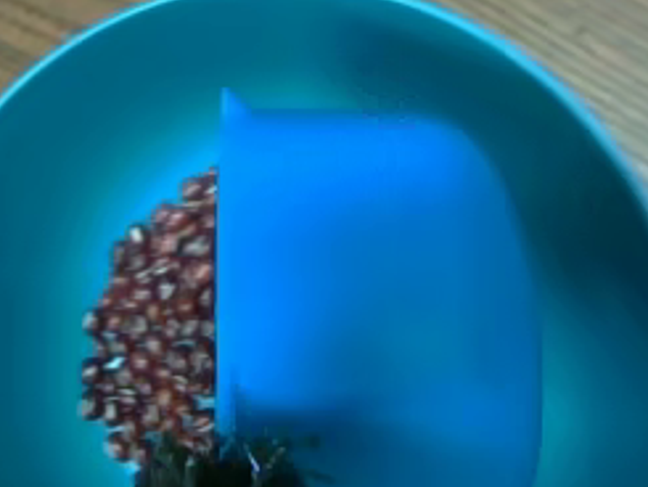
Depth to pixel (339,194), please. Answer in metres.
It's 0.124 metres away.
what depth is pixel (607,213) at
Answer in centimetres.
Its depth is about 17.3 centimetres.
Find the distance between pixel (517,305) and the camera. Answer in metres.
0.123 metres.
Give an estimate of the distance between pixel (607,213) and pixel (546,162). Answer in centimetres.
Just about 1.7 centimetres.
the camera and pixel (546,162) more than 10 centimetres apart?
Yes.
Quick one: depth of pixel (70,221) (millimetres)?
224 millimetres or so.
